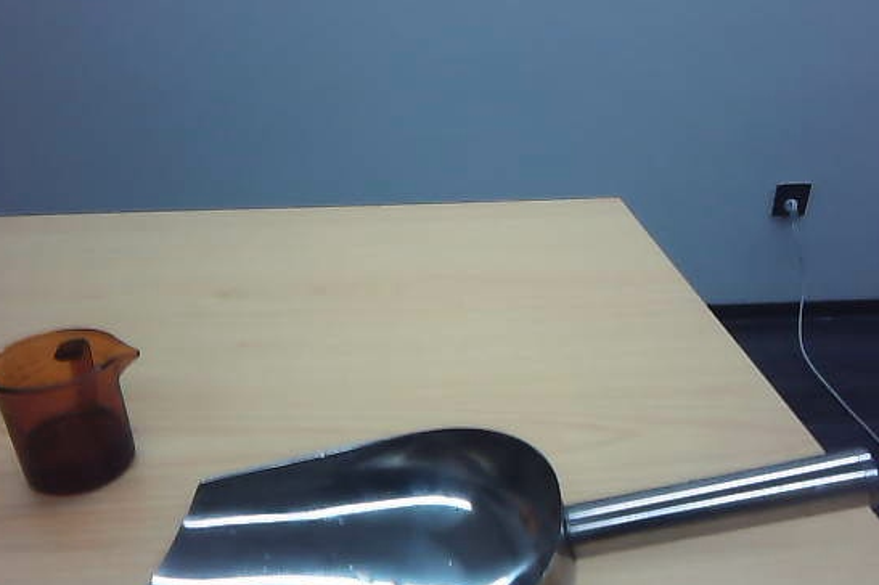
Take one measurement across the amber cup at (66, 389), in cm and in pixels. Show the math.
Real size ~ 8.1 cm
Endpoints: (36, 334), (116, 477)
Apparent size = sqrt((116 - 36)**2 + (477 - 334)**2) = 164 px
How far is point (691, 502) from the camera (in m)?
0.245
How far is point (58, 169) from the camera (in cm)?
170.2
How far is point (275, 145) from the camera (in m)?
1.717
